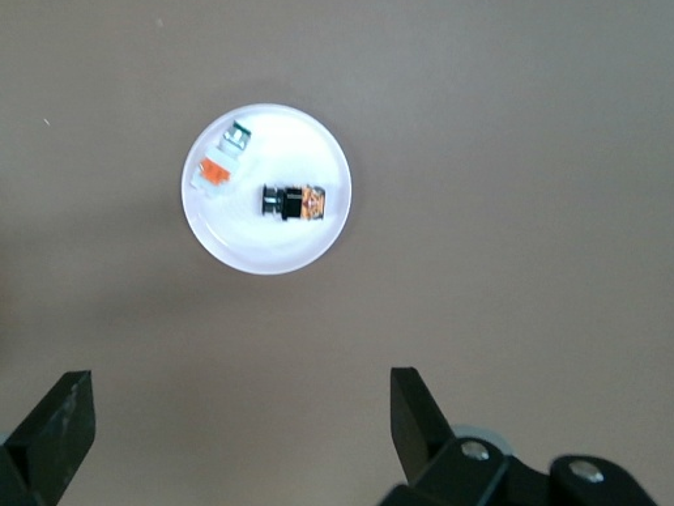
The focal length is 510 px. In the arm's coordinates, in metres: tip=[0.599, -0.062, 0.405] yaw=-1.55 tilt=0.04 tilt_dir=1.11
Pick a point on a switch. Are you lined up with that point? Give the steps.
Switch: pixel (293, 203)
Going straight down, the gripper lands at: (275, 214)
Offset right in the picture ≈ 0.019 m
Offset up in the picture ≈ 0.013 m
Picture right, in the arm's axes = (cos(yaw), sin(yaw)) = (cos(-1.55), sin(-1.55)) = (0.021, -1.000)
Picture up, in the arm's axes = (-sin(yaw), cos(yaw)) = (1.000, 0.021)
Move = offset right × picture right + offset up × picture up = 0.019 × (0.021, -1.000) + 0.013 × (1.000, 0.021) = (0.013, -0.019) m
Goal = tip + move = (0.599, -0.062) + (0.013, -0.019) = (0.612, -0.081) m
Length of the move = √(0.013² + (-0.019)²) = 0.023 m
Lined up (within 0.02 m)? 0.023 ≥ 0.02, so no
